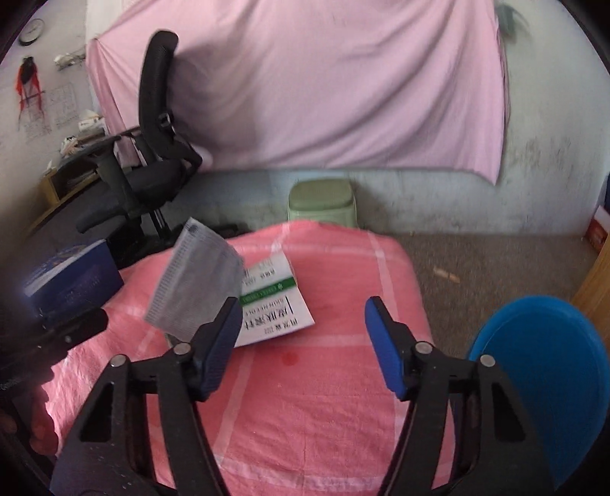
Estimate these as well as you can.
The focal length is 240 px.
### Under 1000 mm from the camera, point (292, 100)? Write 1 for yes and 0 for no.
1

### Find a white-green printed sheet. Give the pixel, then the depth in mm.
(275, 301), 169 mm

